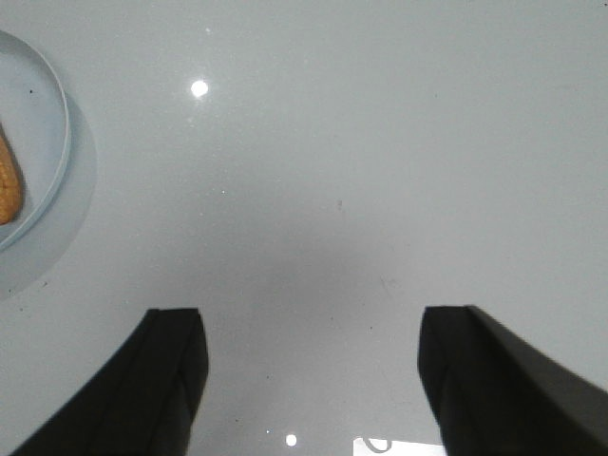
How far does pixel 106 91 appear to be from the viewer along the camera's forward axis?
13.53 inches

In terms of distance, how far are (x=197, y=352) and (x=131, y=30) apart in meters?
0.32

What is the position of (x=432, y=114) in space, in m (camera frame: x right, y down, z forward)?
(0.093, -0.073, 0.332)

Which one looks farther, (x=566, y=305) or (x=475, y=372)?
(x=566, y=305)

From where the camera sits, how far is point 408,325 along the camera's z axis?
11.67 inches

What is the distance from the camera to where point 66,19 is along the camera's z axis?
0.36 m

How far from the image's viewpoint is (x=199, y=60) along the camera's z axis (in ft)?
1.14

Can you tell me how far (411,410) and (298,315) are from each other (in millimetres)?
88

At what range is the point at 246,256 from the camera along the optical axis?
1.017 feet

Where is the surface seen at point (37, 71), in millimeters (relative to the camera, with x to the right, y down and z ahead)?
(-194, -107, 349)

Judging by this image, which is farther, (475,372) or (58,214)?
(58,214)

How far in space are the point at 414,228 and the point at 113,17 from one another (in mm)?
275

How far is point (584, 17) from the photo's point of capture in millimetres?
349

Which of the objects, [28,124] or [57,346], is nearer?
[57,346]

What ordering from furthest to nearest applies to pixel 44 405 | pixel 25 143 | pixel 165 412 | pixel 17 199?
pixel 25 143 > pixel 17 199 > pixel 44 405 > pixel 165 412

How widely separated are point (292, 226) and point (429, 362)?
0.22 meters

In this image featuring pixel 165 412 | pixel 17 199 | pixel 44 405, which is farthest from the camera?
pixel 17 199

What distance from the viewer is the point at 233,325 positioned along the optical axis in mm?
299

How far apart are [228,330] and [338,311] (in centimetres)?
7.1

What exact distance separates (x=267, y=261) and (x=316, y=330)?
0.05 m

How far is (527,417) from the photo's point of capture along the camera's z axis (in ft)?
0.25

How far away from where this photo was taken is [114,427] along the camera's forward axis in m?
0.07

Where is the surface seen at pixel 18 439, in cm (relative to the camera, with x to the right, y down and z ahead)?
(-17.1, 13.5, 28.5)
